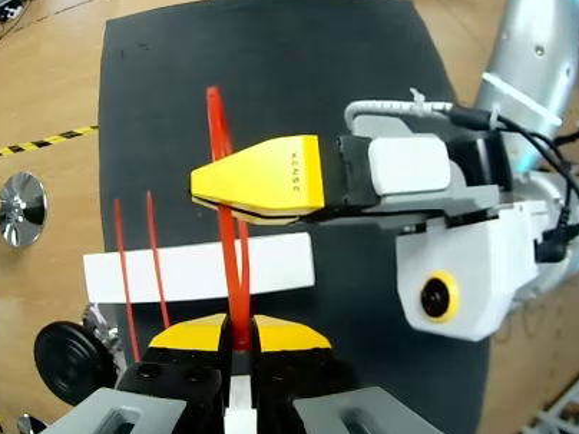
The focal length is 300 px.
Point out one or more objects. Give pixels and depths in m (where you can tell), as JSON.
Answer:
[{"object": "long white block", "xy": [197, 269], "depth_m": 0.331}, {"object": "red tape", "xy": [230, 257]}]

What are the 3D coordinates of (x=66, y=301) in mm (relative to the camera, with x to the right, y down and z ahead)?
(-995, 424, 1081)

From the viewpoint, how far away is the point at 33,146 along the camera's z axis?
108.7 cm

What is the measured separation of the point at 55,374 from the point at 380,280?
1.005 meters

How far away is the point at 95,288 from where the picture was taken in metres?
0.309

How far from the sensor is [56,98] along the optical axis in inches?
44.00

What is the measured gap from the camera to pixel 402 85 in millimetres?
510

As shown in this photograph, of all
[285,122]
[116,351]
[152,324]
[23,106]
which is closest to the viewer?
[152,324]

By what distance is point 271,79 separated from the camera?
0.474 metres

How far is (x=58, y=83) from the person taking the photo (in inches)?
44.13

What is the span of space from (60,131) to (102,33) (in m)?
0.590

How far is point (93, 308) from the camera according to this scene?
105.4cm

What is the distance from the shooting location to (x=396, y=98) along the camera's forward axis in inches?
19.88

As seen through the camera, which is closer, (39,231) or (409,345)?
(409,345)

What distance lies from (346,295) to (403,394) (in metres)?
0.244

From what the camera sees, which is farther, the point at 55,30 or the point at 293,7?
the point at 55,30

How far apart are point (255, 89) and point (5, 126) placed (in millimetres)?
1620

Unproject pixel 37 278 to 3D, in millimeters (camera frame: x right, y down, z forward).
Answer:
(-1172, 337, 1061)
